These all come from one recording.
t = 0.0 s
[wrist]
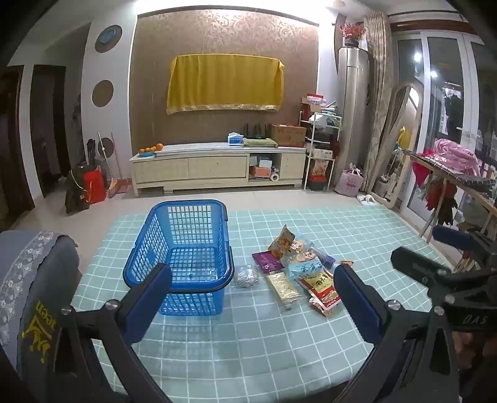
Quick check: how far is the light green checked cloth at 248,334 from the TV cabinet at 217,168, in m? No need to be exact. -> 1.6 m
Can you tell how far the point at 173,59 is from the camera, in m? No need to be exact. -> 1.3 m
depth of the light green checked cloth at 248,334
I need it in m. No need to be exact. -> 0.3 m
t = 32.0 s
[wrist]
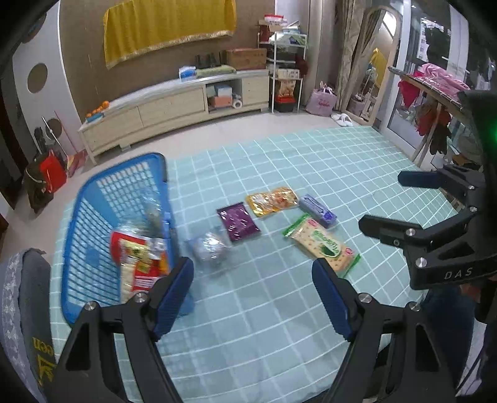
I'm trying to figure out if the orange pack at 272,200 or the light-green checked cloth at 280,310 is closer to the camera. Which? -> The light-green checked cloth
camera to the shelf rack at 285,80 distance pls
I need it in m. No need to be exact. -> 1.4 m
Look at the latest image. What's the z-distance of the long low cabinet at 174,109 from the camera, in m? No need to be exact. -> 1.3 m
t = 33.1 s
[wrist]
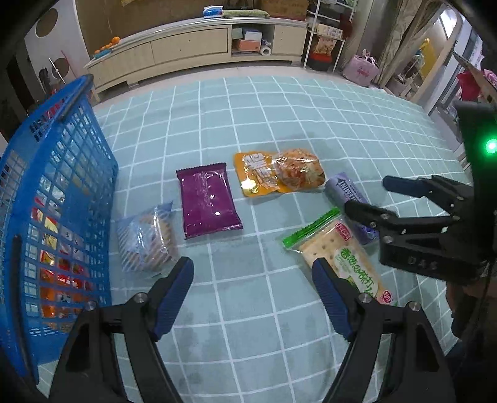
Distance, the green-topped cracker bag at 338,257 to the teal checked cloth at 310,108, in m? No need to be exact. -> 0.2 m
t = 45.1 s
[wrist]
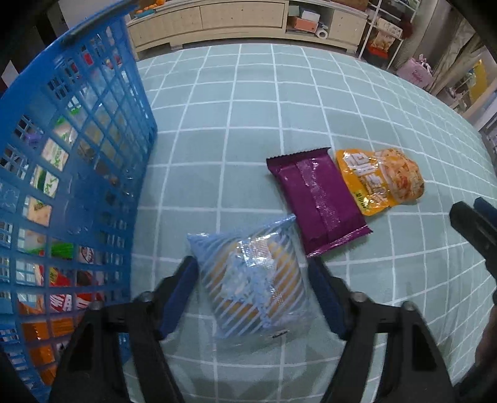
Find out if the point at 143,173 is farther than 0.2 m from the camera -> No
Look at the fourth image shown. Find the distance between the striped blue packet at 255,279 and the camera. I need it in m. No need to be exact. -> 0.1 m
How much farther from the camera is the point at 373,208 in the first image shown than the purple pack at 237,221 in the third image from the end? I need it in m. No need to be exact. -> 0.4 m
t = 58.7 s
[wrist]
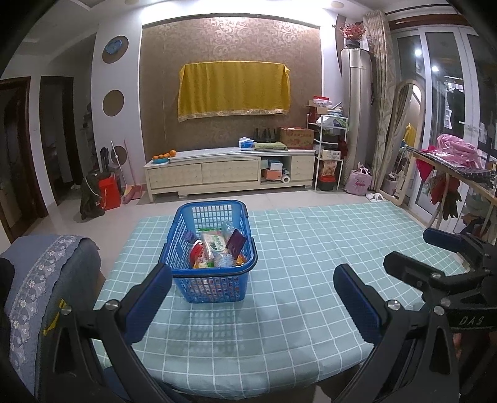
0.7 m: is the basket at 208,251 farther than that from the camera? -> No
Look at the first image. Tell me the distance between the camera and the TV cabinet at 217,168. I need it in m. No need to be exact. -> 1.7 m
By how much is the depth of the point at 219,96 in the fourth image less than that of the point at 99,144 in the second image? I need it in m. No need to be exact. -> 1.0 m
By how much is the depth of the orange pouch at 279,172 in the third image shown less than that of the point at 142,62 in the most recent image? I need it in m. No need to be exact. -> 1.1 m
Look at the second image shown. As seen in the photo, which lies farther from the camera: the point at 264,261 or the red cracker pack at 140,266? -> The point at 264,261
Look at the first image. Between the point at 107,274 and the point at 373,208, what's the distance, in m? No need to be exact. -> 1.0 m
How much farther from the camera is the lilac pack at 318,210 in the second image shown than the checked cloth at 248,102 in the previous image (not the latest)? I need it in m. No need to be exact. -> 0.2 m
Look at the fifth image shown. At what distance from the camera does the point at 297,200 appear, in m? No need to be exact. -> 1.8 m
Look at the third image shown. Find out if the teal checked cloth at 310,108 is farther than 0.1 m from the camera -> Yes
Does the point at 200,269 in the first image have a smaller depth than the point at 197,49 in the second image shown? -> Yes
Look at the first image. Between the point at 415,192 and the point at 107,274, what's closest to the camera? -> The point at 107,274
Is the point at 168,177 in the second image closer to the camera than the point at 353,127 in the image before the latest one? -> No
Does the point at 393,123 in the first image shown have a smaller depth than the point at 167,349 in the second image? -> No
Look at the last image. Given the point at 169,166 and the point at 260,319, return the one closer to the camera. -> The point at 260,319
